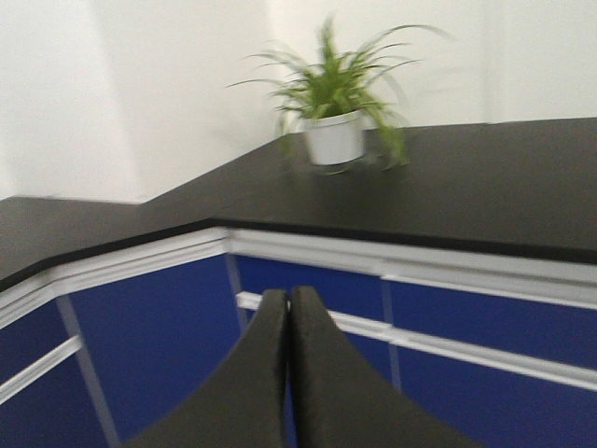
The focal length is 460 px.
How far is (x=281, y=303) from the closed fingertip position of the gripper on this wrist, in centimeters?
1.7

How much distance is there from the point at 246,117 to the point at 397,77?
0.48 m

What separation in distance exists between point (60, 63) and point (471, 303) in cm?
101.5

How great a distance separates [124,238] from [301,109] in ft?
1.73

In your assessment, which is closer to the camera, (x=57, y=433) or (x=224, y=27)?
(x=57, y=433)

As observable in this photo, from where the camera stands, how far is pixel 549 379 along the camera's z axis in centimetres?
69.5

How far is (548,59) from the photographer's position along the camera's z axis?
117.9 centimetres

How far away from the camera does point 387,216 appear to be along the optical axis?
0.79 meters

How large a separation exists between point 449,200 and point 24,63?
1.05 metres

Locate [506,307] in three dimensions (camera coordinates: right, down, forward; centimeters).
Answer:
(33.0, 15.9, 70.3)

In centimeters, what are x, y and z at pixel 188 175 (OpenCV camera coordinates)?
(-27.7, -7.7, 127.6)

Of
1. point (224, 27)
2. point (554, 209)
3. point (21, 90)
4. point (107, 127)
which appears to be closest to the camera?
point (554, 209)

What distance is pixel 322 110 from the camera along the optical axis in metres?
1.13

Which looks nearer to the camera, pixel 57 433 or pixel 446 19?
pixel 57 433

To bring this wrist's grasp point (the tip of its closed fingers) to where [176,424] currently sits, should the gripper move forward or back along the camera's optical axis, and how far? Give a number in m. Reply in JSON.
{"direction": "back", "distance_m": 0.058}

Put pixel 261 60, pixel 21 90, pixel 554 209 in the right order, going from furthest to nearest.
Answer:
pixel 261 60
pixel 21 90
pixel 554 209

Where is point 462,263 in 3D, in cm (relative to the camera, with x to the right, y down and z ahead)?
(26.6, 9.4, 70.9)

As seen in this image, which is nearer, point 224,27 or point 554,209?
point 554,209

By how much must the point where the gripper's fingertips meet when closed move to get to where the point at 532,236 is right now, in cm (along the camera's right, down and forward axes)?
(34.3, 1.8, 53.3)

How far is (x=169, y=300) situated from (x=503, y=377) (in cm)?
68.2

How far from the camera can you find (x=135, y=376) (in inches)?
42.81

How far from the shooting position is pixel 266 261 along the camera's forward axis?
0.97 meters

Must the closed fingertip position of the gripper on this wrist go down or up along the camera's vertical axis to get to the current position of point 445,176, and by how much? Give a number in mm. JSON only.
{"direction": "up", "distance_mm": 82}

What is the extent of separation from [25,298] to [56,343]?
126 millimetres

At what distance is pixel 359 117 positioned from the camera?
3.760 ft

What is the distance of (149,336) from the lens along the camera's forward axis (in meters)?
1.06

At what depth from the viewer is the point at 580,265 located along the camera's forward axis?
620 mm
